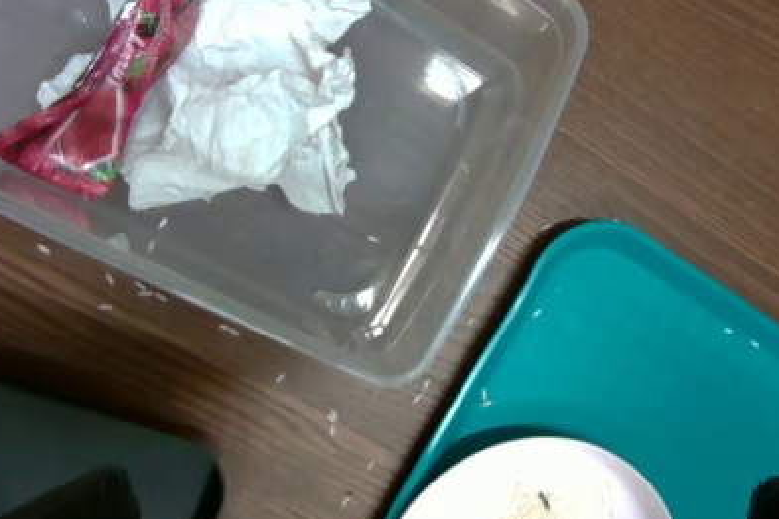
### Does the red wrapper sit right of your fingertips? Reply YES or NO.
NO

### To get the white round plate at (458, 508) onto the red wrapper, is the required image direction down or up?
Up

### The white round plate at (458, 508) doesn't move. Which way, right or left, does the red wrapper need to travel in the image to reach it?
Right

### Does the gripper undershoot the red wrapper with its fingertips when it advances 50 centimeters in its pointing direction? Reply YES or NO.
NO

